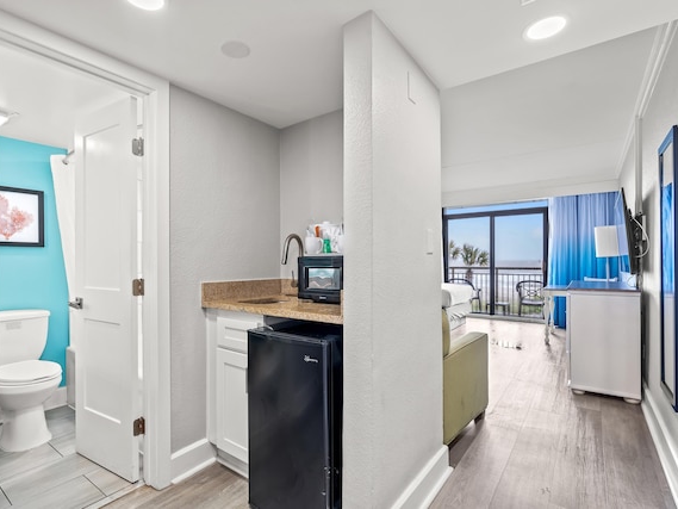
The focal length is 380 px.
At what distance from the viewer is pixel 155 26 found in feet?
5.20

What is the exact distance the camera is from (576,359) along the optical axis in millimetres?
3382

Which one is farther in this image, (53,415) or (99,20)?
(53,415)

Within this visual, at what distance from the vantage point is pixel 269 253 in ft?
9.10

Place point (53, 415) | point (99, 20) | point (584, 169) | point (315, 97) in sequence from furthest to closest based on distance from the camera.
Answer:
point (584, 169)
point (53, 415)
point (315, 97)
point (99, 20)

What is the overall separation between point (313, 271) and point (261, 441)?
0.96m

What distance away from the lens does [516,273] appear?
749cm

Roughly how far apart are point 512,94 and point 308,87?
162 cm

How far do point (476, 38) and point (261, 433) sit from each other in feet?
6.76

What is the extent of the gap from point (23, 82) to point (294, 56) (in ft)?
5.15

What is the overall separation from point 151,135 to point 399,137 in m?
1.32

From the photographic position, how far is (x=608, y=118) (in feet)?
11.0

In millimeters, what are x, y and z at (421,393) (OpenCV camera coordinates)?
(413, 704, 1907)

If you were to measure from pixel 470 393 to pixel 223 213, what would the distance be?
2.03 metres

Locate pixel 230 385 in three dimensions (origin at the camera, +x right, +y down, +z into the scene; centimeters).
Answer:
(-62, 75, 212)

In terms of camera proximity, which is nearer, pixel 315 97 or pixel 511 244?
pixel 315 97

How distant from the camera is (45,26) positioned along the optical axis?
1.55m

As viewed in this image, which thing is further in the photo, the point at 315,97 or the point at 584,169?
the point at 584,169

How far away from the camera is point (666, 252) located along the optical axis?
7.30ft

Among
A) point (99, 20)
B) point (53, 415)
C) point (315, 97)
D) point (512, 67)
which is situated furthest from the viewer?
point (53, 415)

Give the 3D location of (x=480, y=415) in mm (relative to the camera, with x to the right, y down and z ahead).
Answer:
(1056, 1202, 2837)

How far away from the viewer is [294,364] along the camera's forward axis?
1.67 m

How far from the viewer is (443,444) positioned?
222cm
